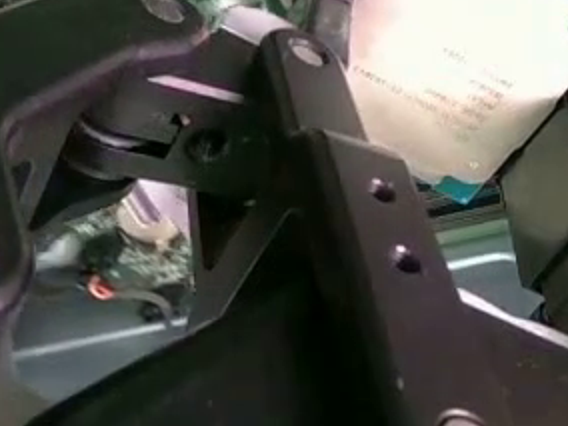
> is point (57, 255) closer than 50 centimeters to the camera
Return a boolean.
True
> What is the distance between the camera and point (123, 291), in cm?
Around 27 centimeters
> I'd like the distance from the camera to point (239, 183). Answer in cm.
Around 11 centimeters
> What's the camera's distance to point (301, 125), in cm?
Around 9 centimeters
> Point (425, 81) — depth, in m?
Around 0.14 meters
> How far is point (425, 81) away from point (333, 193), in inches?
Around 3 inches
